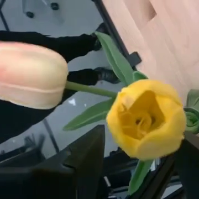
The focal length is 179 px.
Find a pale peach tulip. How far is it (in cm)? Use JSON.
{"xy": [16, 72], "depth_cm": 8.5}
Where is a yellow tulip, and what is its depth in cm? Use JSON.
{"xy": [146, 119], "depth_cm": 7.0}
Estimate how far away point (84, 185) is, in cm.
6.6
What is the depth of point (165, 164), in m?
0.32
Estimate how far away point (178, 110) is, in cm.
6.6
